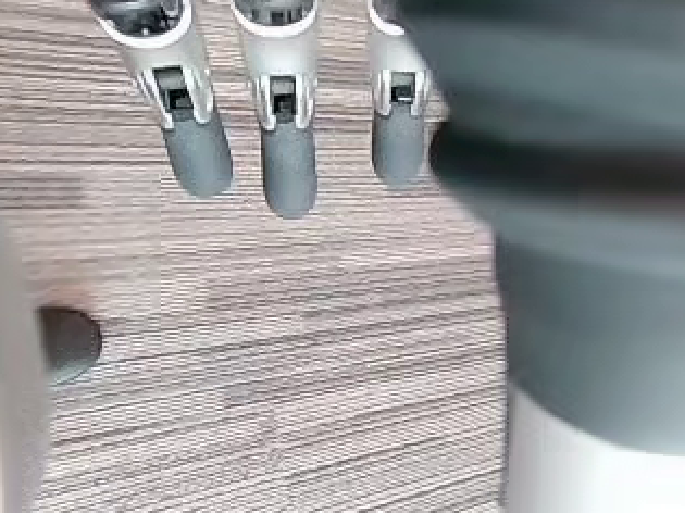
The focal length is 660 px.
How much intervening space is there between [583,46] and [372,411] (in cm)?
66.2

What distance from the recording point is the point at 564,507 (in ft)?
0.208

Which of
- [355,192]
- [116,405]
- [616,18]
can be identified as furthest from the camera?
[355,192]

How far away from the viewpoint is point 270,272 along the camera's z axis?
0.637 meters

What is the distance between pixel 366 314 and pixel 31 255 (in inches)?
13.05

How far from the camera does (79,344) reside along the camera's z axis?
0.515 m

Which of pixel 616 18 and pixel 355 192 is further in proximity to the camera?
pixel 355 192

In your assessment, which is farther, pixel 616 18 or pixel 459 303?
pixel 459 303

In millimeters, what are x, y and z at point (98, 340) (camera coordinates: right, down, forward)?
(-204, 70, 536)

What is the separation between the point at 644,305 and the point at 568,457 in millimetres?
18

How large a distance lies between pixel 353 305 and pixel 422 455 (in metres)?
0.186

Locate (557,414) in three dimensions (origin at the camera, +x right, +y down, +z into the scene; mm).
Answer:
(20, 15, 61)

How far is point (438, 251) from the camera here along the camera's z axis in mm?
757

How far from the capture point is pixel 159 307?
0.572 m

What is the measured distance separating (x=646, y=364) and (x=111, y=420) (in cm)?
54.8

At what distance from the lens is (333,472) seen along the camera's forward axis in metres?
0.649

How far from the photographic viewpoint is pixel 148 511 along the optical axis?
54.5 centimetres

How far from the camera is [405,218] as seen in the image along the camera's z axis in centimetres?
73.8

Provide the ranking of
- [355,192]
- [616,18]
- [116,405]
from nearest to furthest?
[616,18] → [116,405] → [355,192]

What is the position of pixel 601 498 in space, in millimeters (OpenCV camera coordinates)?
(24, 23, 61)

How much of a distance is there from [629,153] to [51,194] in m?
0.549

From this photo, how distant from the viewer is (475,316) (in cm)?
77.8

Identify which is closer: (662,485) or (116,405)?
(662,485)
